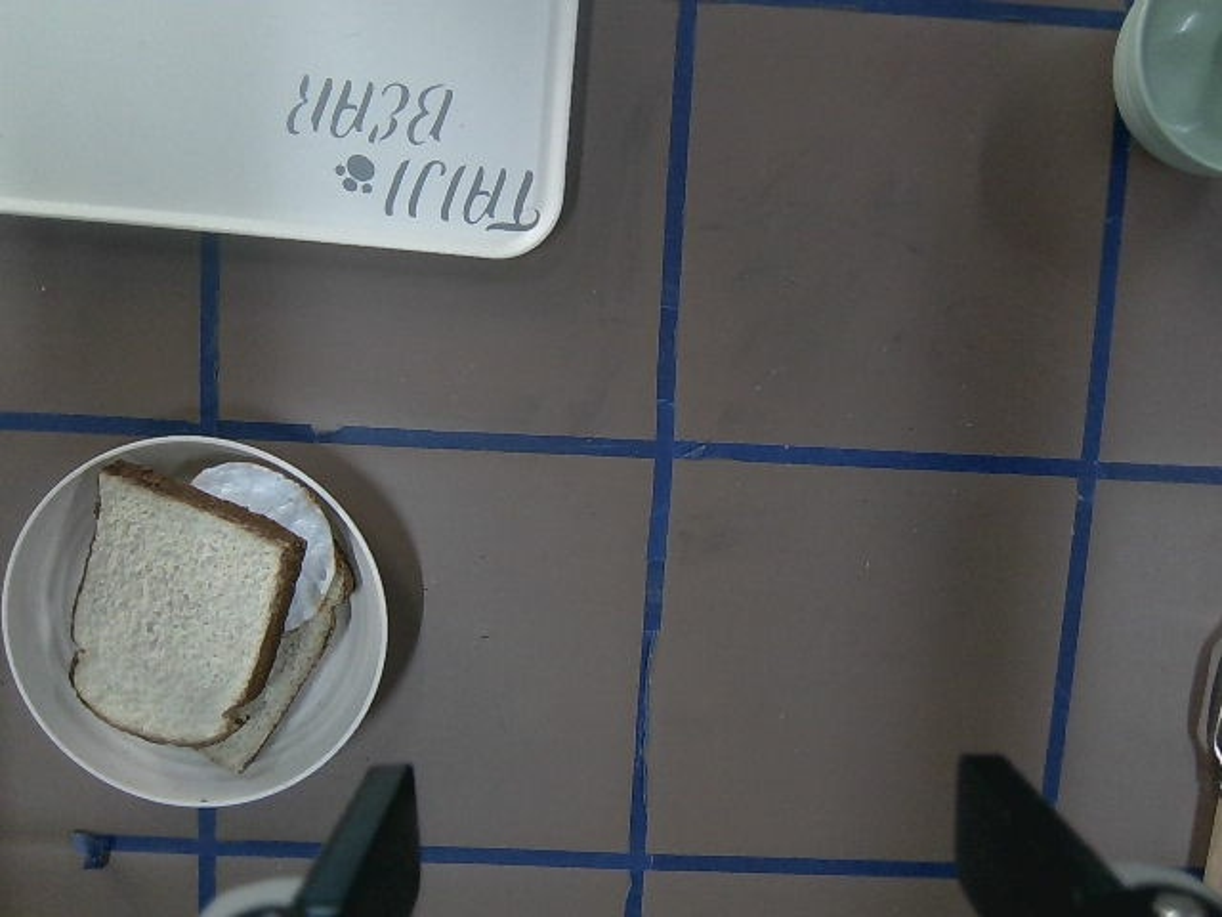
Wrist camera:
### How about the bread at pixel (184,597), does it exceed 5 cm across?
yep

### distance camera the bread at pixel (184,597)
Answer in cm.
roughly 44.4 cm

